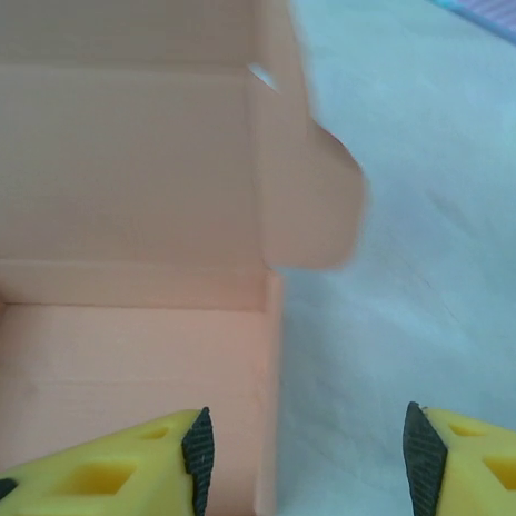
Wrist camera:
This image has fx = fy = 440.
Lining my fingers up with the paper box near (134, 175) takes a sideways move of 6cm left.
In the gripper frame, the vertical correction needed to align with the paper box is 4cm up.
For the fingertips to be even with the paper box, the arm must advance 8cm.
